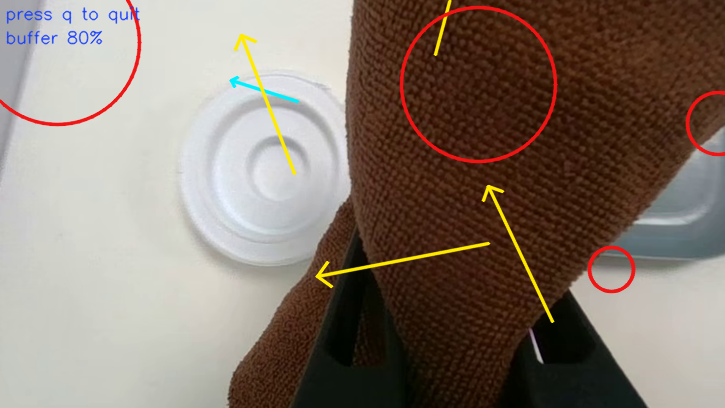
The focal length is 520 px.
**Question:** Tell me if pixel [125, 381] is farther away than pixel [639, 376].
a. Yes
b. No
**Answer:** a

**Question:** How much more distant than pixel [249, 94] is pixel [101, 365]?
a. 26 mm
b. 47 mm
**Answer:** b

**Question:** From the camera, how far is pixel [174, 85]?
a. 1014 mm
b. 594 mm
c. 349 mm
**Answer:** c

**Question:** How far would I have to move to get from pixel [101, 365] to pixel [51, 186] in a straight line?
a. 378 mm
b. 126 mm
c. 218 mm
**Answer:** b

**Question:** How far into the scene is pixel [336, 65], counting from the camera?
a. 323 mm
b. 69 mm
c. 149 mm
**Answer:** a

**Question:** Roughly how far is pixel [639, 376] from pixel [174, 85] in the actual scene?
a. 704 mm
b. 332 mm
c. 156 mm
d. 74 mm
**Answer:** b

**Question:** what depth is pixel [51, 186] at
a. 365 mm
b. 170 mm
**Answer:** a

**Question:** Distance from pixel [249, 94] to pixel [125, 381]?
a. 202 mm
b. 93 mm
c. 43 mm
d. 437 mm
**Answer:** a

